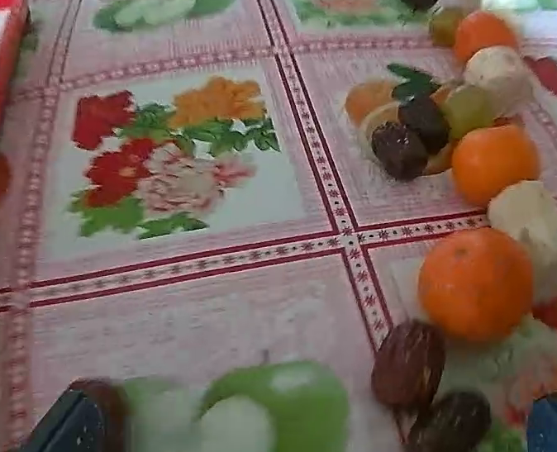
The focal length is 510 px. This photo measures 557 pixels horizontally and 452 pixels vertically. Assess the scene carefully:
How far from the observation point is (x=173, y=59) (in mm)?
251

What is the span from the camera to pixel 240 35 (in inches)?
10.38

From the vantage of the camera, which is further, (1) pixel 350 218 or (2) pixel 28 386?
(1) pixel 350 218

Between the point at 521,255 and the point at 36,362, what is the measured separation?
6.27 inches

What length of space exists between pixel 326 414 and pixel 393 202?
8.8 cm

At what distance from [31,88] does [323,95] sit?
0.499ft

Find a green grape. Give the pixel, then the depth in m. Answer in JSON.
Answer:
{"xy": [467, 109], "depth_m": 0.206}

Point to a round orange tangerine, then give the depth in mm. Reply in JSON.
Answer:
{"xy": [475, 283], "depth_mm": 137}

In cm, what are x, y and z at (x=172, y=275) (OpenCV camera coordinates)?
(-3.7, 1.7, 17.2)

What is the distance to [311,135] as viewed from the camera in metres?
0.216

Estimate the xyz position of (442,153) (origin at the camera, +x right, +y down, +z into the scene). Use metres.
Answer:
(0.068, -0.031, 0.203)

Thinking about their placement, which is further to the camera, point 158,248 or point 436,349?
point 158,248

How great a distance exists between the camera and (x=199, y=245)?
18.0cm

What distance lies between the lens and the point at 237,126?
21.9cm

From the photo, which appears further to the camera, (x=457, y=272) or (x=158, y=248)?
(x=158, y=248)

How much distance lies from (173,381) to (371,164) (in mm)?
116

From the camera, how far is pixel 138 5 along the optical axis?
288mm

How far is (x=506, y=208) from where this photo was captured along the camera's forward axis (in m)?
0.164

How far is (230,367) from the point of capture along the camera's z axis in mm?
153
